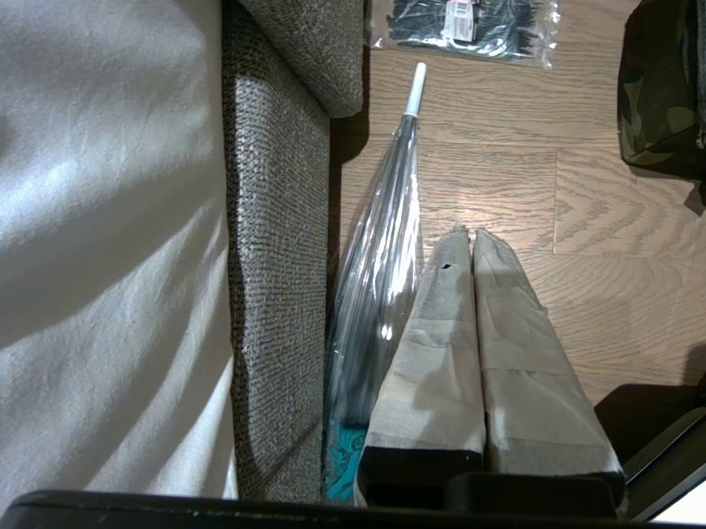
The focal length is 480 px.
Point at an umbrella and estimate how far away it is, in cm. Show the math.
Position in the image: (375, 289)
Edges: (324, 483), (417, 129)
Size in the image = sqrt((417 - 324)**2 + (483 - 129)**2) = 366 px
Real size ~ 42.0 cm
Distance from the camera = focal length * real size / size in the image = 480 * 42.0 / 366 = 55.1 cm
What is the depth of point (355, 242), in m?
0.578
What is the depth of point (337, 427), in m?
0.524
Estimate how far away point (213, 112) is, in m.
0.254
